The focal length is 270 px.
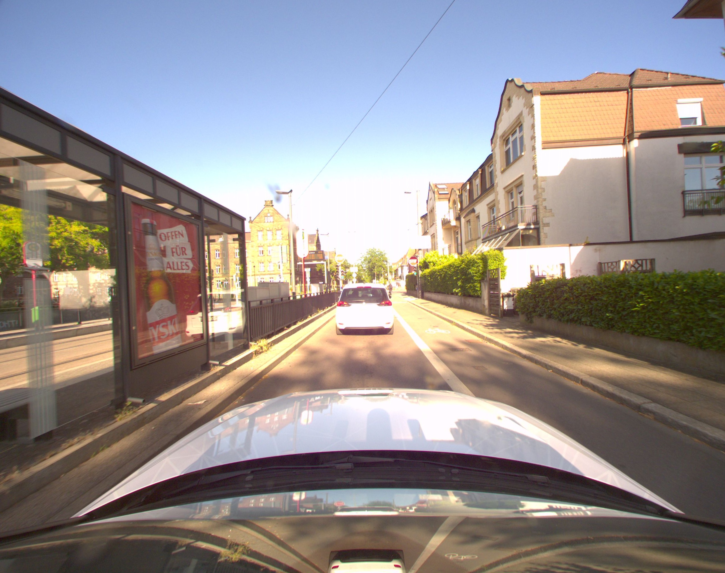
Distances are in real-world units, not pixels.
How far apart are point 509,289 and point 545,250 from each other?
217 centimetres

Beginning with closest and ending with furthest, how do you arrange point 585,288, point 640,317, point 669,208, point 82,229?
point 640,317, point 585,288, point 669,208, point 82,229

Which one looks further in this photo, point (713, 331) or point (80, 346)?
point (80, 346)

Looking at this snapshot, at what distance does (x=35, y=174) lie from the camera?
2161 millimetres

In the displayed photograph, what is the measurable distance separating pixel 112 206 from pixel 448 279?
1518 cm

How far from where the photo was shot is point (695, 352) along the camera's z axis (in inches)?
156

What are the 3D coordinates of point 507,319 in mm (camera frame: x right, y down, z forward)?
(4896, 1195, 9518)

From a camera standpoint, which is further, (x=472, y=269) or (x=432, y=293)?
(x=432, y=293)

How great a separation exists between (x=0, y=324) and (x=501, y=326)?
18.1m

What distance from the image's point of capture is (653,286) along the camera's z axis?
4.40 meters

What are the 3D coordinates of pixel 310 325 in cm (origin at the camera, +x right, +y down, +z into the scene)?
(-205, 144, 979)

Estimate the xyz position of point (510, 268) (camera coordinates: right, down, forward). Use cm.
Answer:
(592, -68, 1120)

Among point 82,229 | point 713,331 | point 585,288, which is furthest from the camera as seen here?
point 82,229

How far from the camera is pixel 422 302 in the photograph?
20006mm

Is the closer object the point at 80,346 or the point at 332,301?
the point at 80,346

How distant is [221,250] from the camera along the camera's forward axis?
18.6 feet

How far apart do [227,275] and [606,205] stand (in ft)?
60.9

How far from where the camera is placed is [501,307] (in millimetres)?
10102

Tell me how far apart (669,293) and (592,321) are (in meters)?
1.75

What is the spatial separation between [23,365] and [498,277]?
1360cm

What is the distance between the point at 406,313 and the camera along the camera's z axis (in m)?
14.3

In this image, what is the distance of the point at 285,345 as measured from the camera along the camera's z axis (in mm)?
6425

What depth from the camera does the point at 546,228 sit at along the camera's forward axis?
14655 mm
